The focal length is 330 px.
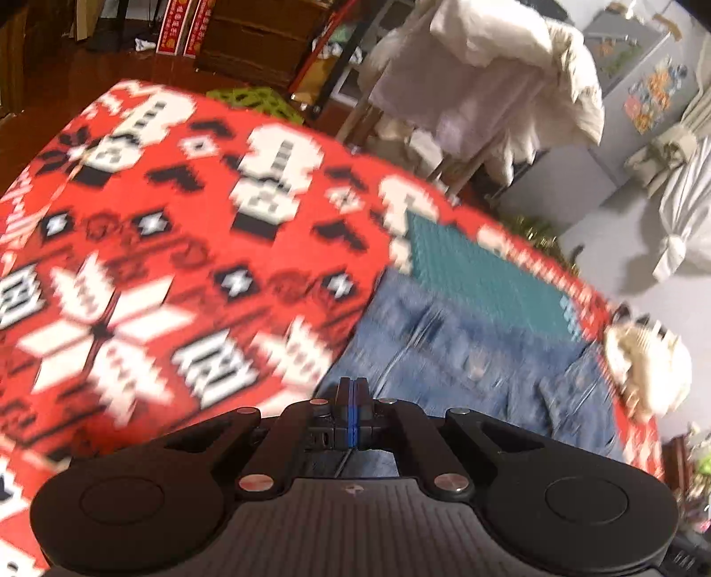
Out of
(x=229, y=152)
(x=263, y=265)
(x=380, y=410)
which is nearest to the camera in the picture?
(x=380, y=410)

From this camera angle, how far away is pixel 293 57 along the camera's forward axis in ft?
3.515

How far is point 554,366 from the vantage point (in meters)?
0.286

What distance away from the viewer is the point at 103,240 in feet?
0.495

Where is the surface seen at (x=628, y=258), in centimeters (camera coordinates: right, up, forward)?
(137.3, 25.6, 122.6)

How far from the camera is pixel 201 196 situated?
0.652 feet

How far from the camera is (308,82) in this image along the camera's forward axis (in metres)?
1.154

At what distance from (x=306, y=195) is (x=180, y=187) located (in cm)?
9.8

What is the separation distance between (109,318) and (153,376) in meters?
0.040

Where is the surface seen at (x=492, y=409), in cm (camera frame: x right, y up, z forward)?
(9.8, -7.2, 21.5)

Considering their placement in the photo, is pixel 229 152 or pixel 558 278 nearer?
pixel 229 152

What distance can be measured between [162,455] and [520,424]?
241 mm

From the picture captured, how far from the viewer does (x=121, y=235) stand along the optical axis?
0.158m

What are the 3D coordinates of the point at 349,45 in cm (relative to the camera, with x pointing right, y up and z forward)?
(-2.0, 99.8, 95.8)

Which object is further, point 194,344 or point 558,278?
point 558,278

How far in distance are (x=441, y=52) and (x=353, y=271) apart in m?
0.614

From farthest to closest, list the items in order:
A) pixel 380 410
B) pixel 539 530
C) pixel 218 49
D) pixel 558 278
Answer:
pixel 218 49 > pixel 558 278 > pixel 380 410 > pixel 539 530

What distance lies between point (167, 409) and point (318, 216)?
170mm

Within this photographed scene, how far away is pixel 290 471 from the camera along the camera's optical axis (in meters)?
0.064

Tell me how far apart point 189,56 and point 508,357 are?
1.803 m

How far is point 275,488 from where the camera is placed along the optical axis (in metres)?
0.056

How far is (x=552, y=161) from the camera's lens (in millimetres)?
1225
